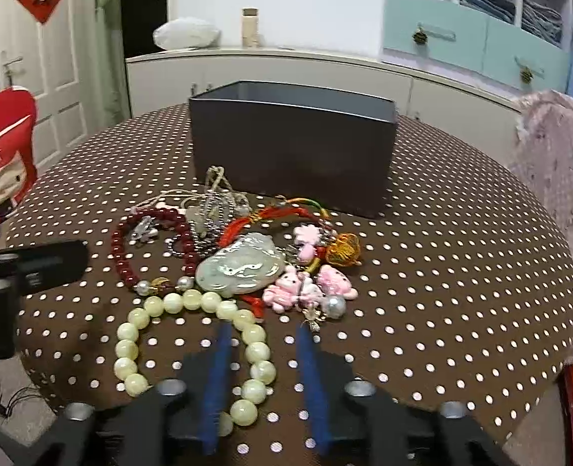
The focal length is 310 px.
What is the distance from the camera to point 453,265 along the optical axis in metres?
0.17

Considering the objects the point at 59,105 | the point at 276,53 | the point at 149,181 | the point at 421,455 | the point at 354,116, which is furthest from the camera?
the point at 59,105

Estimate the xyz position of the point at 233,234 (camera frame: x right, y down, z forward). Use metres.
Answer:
(-0.027, 0.000, 0.161)

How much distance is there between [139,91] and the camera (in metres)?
1.14

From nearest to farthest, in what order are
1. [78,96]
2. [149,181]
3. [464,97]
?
[149,181] < [464,97] < [78,96]

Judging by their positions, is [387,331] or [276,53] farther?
[276,53]

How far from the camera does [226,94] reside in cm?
22.8

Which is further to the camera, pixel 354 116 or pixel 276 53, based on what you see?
pixel 276 53

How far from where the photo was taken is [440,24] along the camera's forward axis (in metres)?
0.78

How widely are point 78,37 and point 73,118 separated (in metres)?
0.59

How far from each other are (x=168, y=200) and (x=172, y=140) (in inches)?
5.40

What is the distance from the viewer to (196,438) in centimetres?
5.8

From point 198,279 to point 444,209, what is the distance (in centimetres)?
19.4

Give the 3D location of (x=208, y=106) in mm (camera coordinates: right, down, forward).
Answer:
(-52, -88, 197)

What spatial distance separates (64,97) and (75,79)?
17.0cm

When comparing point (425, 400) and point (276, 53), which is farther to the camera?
point (276, 53)

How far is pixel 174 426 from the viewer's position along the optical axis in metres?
0.06

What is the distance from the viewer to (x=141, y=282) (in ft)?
0.45

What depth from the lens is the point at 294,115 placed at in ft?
0.61

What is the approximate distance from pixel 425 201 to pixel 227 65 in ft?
3.33

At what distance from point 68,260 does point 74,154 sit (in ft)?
0.91

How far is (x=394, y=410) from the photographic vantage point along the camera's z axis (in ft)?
0.22

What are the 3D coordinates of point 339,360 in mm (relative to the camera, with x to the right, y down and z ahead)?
(18, 41, 95)
